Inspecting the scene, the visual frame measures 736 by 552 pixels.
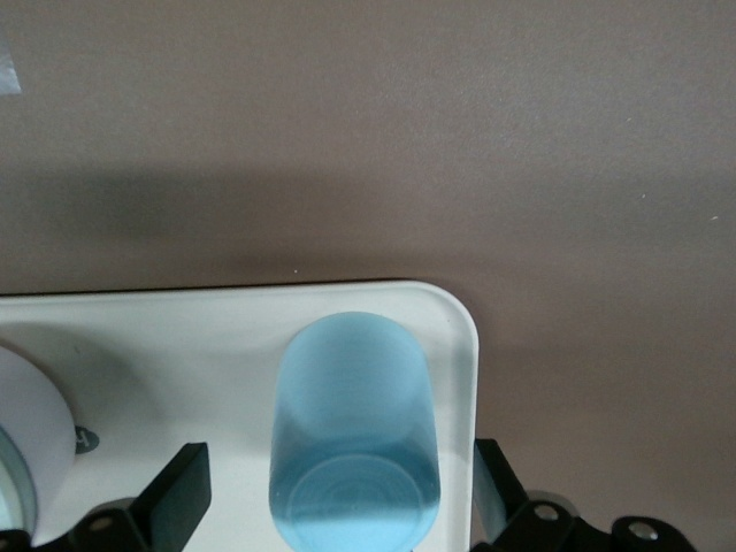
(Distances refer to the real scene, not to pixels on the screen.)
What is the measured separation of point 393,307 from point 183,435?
125 millimetres

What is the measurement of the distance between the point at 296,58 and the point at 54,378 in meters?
0.186

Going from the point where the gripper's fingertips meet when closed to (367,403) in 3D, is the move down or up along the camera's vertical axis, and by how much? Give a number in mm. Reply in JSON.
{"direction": "up", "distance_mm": 22}

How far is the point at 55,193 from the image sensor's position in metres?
0.191

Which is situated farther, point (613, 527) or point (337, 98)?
point (337, 98)

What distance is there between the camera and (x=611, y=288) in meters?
0.220

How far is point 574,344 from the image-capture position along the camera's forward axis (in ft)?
0.744

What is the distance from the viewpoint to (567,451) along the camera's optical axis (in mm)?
244

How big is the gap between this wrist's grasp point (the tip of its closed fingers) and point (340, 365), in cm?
3.1

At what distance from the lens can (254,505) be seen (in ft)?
0.783

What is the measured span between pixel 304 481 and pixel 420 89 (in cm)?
15.8

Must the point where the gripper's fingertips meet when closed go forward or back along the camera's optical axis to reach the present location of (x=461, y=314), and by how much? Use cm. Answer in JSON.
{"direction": "forward", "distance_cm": 5.0}

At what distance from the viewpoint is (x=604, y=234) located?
21.2 cm

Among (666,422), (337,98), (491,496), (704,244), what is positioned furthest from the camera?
(666,422)

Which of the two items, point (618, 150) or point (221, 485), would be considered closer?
point (618, 150)

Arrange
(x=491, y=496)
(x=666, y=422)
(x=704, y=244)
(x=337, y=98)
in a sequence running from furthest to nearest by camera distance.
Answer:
1. (x=666, y=422)
2. (x=704, y=244)
3. (x=337, y=98)
4. (x=491, y=496)

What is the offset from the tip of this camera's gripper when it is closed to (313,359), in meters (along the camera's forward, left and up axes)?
(0.018, 0.013, 0.030)

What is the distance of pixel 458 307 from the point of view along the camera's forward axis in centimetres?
21.3

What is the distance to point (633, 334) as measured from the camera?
0.228 metres

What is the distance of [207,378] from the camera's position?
0.217 meters

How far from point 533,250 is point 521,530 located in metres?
0.141

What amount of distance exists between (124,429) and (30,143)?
0.138 metres

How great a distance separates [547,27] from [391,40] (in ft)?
0.219

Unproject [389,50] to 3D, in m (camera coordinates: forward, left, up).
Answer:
(0.185, -0.007, 0.096)

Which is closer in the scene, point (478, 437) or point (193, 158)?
point (193, 158)

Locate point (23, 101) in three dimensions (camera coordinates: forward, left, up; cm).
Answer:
(18.1, 14.2, 7.3)

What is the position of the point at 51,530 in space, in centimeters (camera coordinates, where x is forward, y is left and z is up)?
(23.1, 16.7, -13.0)
